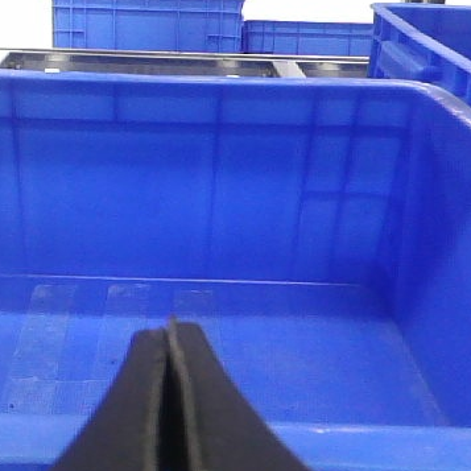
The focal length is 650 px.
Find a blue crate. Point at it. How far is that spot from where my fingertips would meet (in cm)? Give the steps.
Where the fingertips would meet: at (172, 377), depth ~ 11.7 cm
Blue crate: at (90, 21), depth ~ 146.5 cm
Forward = object depth - fingertip depth = 146.5 - 11.7 = 134.8 cm
Right of the fingertips ~ -14.9 cm
Down from the fingertips ~ -43.0 cm
Straight-line distance = sqrt(forward**2 + right**2 + down**2) = sqrt(134.8**2 + (-14.9)**2 + (-43.0)**2) = 142.3 cm
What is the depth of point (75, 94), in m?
0.430
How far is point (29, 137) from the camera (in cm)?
44.4
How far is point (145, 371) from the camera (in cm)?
9.4
